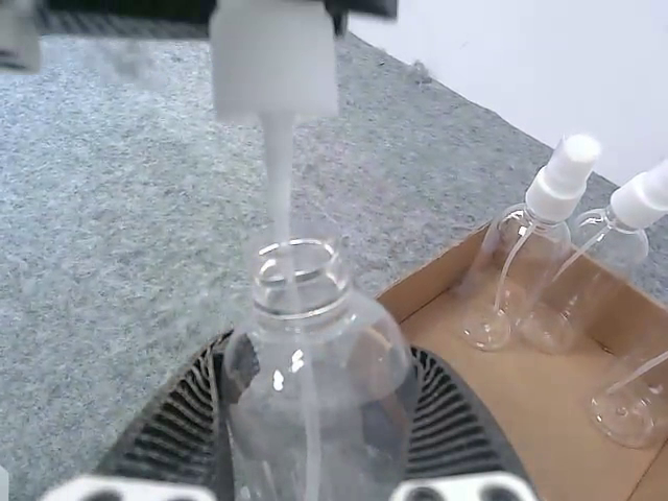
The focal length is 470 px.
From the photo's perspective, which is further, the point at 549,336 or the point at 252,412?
the point at 549,336

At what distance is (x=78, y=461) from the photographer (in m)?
0.237

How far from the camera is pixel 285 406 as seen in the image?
0.342 ft

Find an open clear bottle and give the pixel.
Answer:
[313, 388]

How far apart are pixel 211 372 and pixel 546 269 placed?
0.709ft

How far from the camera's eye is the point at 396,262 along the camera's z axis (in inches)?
14.14

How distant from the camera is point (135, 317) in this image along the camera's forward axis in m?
0.300

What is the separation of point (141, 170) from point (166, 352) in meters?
0.184

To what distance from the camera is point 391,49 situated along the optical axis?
605 mm

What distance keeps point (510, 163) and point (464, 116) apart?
0.290 feet

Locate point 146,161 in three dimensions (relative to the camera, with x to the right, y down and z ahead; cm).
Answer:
(-17.1, -7.8, 40.8)

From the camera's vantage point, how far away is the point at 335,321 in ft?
0.346

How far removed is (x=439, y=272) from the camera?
310mm

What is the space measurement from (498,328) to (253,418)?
0.249m

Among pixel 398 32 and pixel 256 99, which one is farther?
pixel 398 32

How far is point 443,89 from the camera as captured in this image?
0.560 m

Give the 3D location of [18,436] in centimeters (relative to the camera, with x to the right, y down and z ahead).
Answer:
(-16.8, 9.6, 24.2)

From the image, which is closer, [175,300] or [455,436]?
[455,436]
